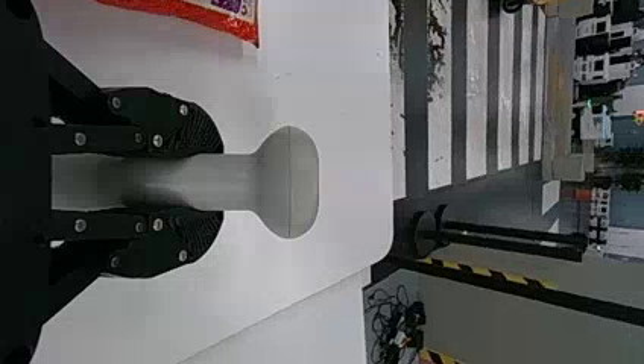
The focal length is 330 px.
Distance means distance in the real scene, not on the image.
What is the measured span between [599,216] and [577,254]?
12147 millimetres

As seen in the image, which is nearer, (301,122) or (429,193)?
(301,122)

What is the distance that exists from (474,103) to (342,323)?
2880mm

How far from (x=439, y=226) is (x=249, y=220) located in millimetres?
2312

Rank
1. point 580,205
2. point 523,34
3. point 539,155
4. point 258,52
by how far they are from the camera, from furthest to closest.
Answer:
1. point 580,205
2. point 539,155
3. point 523,34
4. point 258,52

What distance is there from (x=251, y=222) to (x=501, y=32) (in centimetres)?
396.7

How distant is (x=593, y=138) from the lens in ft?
23.13

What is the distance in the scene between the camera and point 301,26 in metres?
0.39

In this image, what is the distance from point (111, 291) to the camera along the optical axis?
0.828ft

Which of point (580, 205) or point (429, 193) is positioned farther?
point (580, 205)

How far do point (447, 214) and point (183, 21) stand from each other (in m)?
2.55

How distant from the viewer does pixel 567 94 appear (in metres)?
6.31

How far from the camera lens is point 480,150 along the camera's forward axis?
3.10 metres

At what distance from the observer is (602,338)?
161.6cm

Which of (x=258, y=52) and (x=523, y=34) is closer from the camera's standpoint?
(x=258, y=52)

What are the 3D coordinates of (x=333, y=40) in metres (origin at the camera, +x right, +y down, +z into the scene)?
(0.008, -0.182, 0.426)

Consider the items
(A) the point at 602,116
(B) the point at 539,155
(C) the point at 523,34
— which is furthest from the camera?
(A) the point at 602,116

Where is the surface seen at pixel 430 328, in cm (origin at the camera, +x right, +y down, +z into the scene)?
(70.0, 100.3, 222.2)

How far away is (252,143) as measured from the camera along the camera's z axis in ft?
1.12

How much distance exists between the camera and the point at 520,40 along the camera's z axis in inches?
155.63

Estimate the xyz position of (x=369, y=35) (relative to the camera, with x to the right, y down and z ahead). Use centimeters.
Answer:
(6.3, -21.3, 48.3)

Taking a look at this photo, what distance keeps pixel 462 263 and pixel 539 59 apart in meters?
4.20

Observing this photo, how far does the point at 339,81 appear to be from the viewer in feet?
1.44
